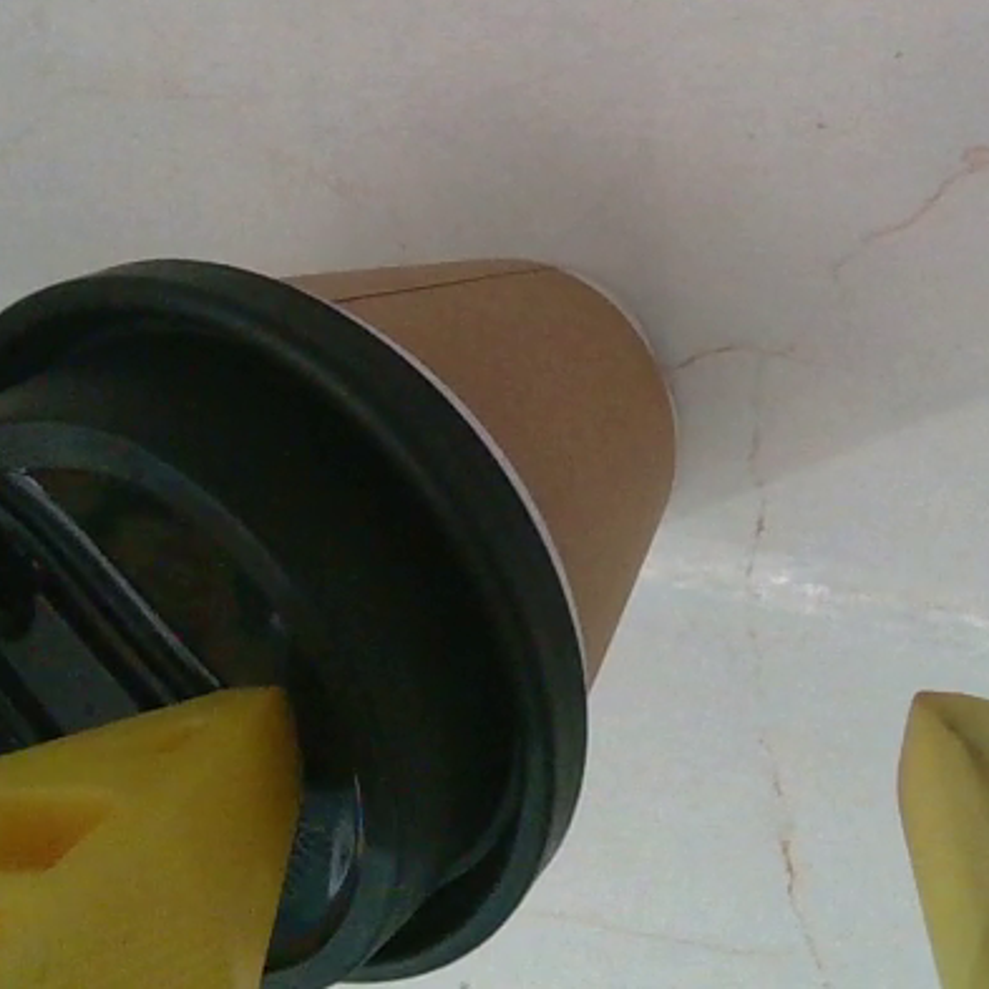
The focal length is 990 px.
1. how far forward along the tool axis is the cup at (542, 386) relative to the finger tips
Still 0.05 m.
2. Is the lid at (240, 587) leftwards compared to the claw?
yep
